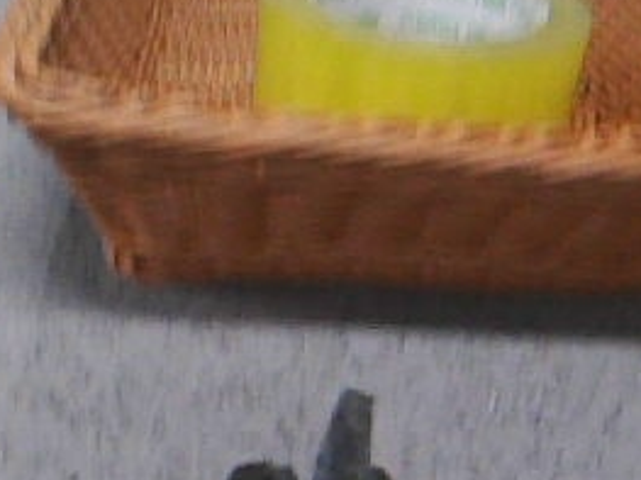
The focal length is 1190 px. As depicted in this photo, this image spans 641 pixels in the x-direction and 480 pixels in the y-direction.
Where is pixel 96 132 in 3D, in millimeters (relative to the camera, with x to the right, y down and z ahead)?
(-54, -26, 287)

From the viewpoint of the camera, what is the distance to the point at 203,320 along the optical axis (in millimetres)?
331

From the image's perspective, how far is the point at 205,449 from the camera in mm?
283

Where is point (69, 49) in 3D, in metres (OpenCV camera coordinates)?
(-0.076, -0.058, 0.365)

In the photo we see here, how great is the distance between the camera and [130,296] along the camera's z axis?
339 millimetres

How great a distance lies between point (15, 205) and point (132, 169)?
92mm

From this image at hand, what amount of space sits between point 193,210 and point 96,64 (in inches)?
3.77

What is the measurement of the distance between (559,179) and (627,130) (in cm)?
14.9

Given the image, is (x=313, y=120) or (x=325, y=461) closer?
(x=325, y=461)

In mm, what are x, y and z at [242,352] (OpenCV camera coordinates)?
(-21, 30, 319)

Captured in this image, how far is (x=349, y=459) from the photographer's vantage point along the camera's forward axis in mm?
109

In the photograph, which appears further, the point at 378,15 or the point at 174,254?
the point at 378,15

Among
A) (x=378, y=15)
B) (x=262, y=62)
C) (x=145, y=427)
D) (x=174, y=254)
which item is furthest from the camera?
(x=378, y=15)

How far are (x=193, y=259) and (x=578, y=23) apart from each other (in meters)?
0.15

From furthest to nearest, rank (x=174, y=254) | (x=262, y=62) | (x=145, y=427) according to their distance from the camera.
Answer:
(x=262, y=62), (x=174, y=254), (x=145, y=427)

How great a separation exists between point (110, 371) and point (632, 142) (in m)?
0.14

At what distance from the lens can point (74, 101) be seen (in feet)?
0.95

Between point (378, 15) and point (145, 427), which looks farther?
point (378, 15)

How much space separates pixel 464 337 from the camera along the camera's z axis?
1.098ft

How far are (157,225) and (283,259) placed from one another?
0.04m

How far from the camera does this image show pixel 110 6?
436mm

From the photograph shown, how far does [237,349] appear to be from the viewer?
1.049 ft

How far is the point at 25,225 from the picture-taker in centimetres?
36.9
